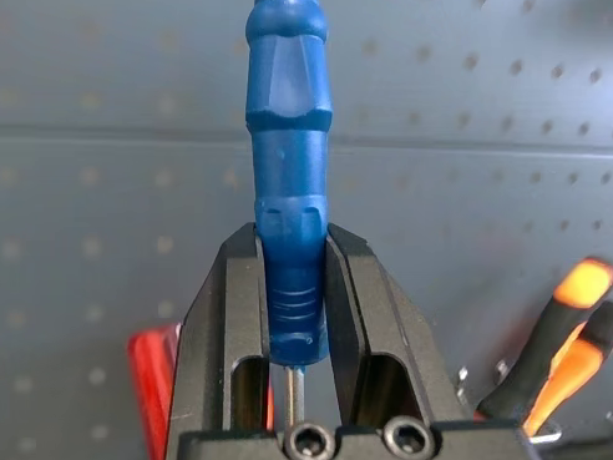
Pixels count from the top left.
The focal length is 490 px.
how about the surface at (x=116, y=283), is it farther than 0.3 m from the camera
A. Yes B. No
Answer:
B
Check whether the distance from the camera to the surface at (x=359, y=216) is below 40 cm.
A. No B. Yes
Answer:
B
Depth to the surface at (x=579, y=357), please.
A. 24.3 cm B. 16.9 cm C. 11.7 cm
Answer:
A
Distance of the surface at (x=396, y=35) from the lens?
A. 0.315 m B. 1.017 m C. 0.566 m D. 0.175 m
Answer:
D
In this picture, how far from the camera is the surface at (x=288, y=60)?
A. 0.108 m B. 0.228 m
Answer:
A
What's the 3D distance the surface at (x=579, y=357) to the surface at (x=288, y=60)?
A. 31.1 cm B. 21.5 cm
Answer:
B
